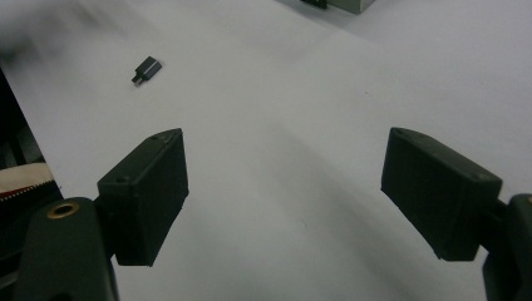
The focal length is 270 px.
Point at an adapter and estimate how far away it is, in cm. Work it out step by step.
Position in the image: (146, 68)
Edges: (135, 82), (156, 60)
Span in pixels = sqrt((156 - 135)^2 + (82 - 60)^2) = 30 px
Physical span ≈ 2.5 cm
Distance from the camera = focal length * physical span / span in pixels = 270 * 2.5 / 30 = 22.5 cm
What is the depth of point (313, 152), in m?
0.157
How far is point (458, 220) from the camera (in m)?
0.072
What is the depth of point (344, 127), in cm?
15.9
